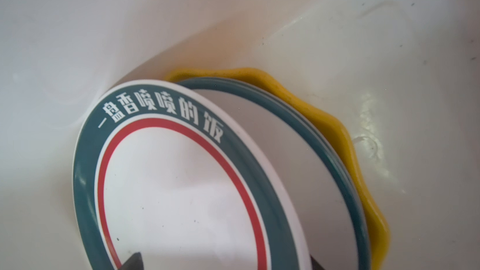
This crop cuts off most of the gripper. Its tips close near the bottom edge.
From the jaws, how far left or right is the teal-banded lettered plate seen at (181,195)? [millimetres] It's 22 mm left.
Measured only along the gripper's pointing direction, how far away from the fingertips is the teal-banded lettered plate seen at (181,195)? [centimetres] 4 cm more.
